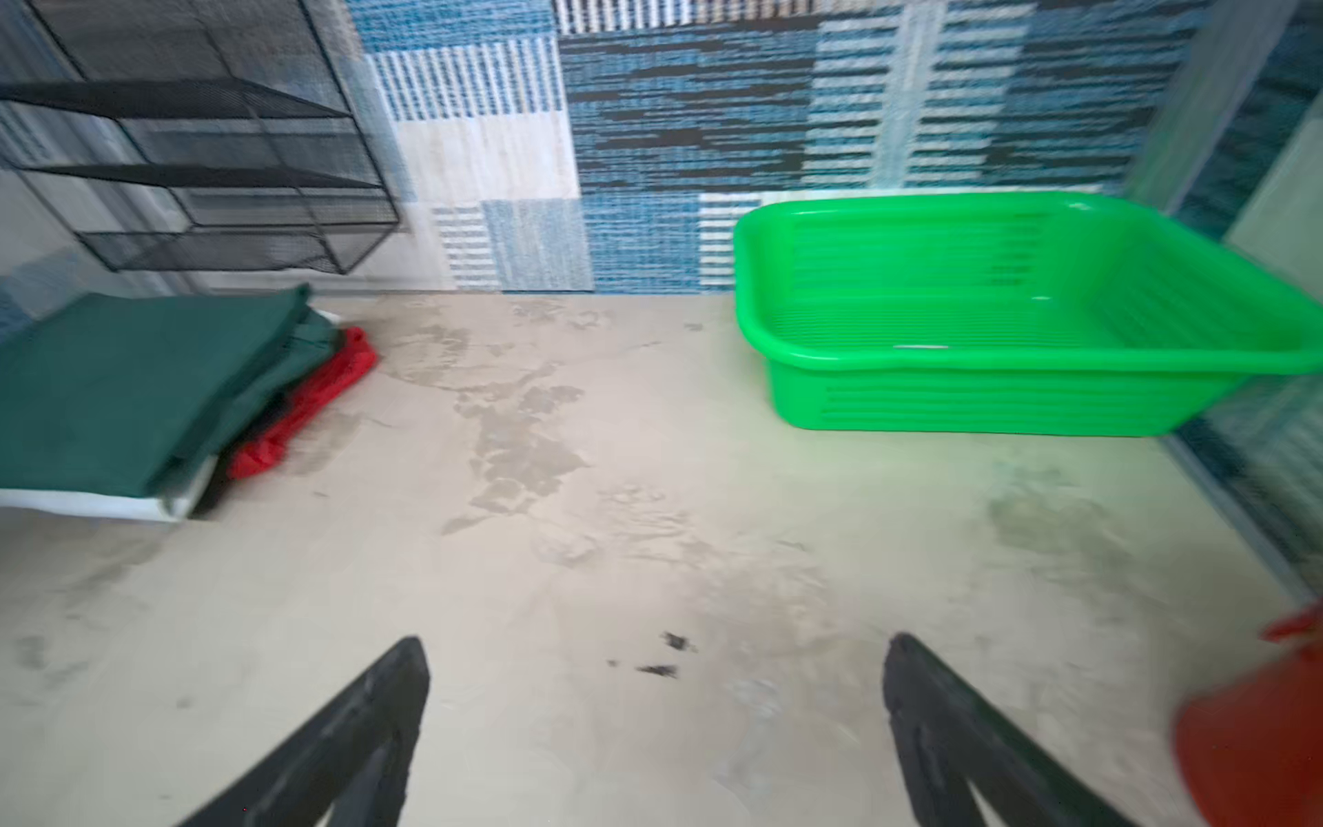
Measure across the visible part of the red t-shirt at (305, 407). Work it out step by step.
Physical span ≈ 17.4 cm
Edge pixels: (243, 477), (366, 340)
Span in pixels = √((366 - 243)² + (477 - 340)²) = 184 px
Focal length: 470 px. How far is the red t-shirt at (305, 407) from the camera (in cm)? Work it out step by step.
Distance = focal length · physical span / span in pixels = 470 · 17.4 / 184 = 44.4 cm
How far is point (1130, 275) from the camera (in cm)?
41.2
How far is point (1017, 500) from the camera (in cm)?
33.2
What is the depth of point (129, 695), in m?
0.279
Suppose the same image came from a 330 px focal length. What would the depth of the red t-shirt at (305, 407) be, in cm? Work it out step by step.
Distance = focal length · physical span / span in pixels = 330 · 17.4 / 184 = 31.2 cm
